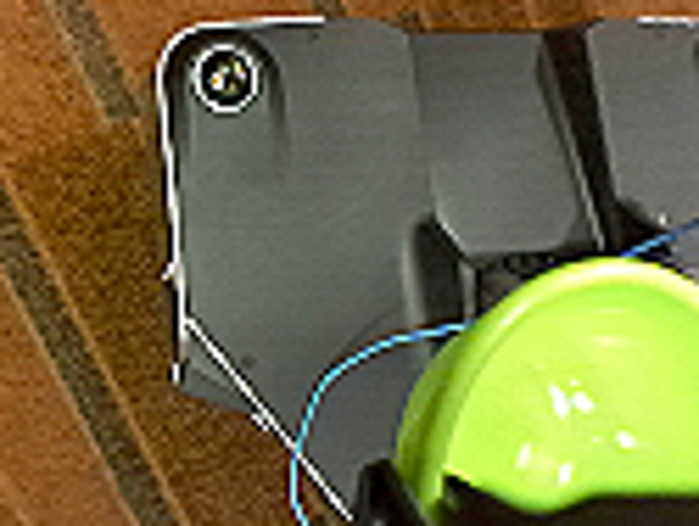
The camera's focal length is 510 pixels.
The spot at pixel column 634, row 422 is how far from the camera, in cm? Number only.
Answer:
15.2
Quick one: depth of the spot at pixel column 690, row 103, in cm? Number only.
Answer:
55.2
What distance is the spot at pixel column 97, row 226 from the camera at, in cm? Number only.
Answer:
64.9
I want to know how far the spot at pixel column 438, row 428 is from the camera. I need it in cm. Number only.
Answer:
14.1
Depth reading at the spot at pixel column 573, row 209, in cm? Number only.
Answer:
53.6
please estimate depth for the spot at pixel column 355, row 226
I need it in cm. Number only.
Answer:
44.3
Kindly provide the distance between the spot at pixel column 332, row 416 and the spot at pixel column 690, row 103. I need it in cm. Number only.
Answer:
48.9
